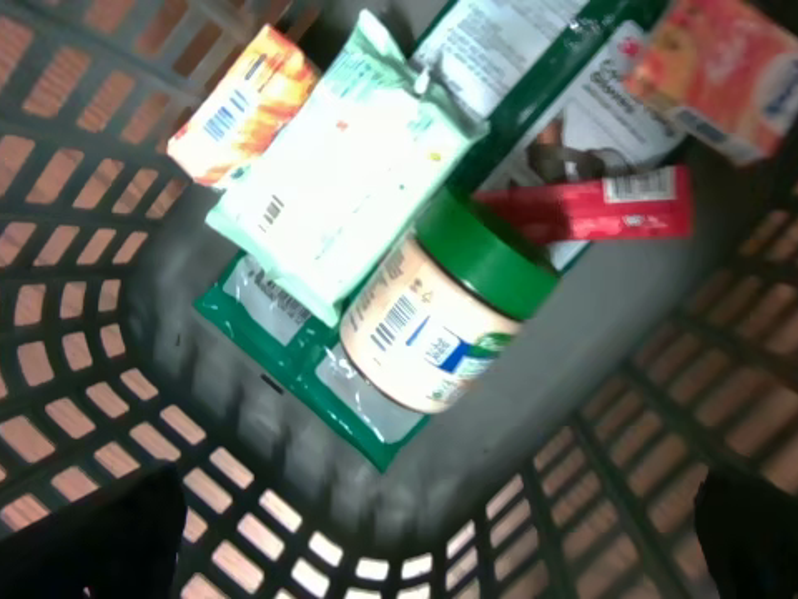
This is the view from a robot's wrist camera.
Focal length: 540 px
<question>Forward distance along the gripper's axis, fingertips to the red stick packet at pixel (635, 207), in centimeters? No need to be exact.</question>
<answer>Roughly 18 centimeters.</answer>
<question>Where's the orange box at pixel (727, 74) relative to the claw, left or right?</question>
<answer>Right.</answer>
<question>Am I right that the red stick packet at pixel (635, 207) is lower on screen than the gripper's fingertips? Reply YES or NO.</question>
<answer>NO.</answer>
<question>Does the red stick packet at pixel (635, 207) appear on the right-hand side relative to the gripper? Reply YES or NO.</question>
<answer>YES.</answer>
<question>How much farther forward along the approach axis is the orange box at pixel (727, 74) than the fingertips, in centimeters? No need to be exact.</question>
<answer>Roughly 19 centimeters.</answer>
